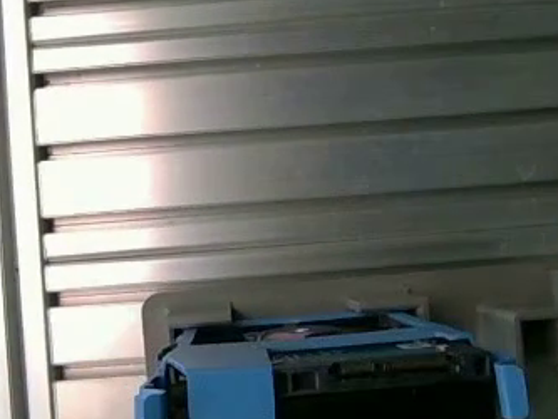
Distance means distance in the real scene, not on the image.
> how far the point at <490, 307> from the point at <367, 143>
Round it. Answer in a sentence.
A straight line from the point at <490, 307> to the point at <367, 143> would be 11 centimetres long.
> Depth to the point at <96, 314>, please. Round it. Answer in a sentence.
The distance from the camera to the point at <96, 314> comes out to 35 centimetres.
> Say which is nearer to the lens: the point at <367, 143> or the point at <173, 382>. Answer in a sentence.
Looking at the point at <367, 143> and the point at <173, 382>, the camera sits closer to the point at <173, 382>.
> Depth estimate for the point at <490, 307>, please. Round it. Answer in a sentence.
By my estimate, the point at <490, 307> is 35 centimetres from the camera.
